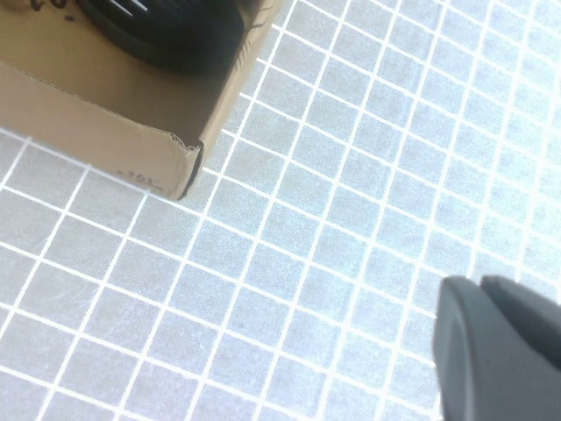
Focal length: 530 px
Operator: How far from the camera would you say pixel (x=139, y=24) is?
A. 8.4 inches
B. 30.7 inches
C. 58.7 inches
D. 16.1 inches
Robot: D
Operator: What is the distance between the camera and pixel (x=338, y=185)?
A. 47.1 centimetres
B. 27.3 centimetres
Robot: A
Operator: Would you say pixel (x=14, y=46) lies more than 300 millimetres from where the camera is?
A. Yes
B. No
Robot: A
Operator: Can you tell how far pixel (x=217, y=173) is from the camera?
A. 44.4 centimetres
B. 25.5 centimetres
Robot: A
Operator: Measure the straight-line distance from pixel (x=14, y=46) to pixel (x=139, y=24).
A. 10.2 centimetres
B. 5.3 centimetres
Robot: A
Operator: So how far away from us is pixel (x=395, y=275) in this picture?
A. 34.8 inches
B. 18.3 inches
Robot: B
